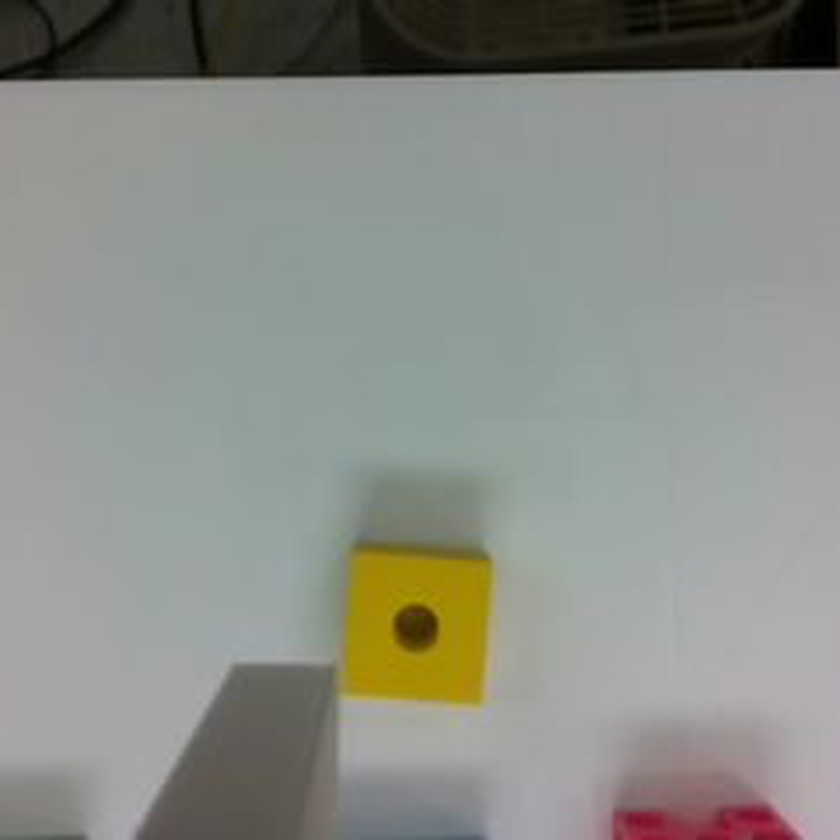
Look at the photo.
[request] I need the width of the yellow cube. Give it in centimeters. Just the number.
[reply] 4.6
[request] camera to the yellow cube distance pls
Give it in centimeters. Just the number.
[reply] 37.9
